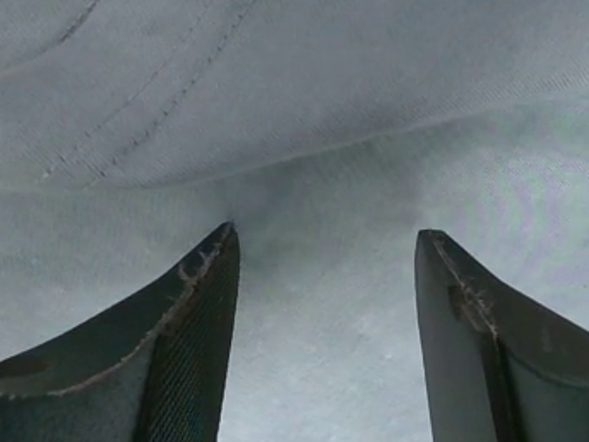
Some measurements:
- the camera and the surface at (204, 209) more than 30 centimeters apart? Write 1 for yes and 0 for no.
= 0
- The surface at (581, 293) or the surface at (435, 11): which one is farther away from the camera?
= surface at (581, 293)
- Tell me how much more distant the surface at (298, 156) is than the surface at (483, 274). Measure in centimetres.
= 3.4
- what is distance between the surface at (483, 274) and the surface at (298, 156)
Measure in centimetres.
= 5.1
